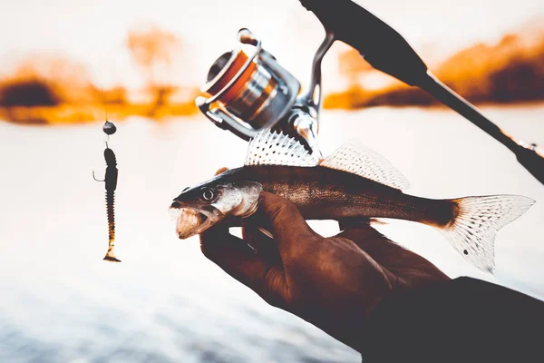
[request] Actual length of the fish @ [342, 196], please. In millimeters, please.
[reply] 199 mm
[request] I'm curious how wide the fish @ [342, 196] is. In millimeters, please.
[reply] 45 mm
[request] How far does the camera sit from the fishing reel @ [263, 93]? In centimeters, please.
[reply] 33.0 cm
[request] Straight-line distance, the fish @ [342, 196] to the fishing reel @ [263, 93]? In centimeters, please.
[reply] 11.7 cm
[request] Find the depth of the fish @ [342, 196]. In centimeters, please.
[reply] 25.5 cm
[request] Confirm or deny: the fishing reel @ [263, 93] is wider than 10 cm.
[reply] No
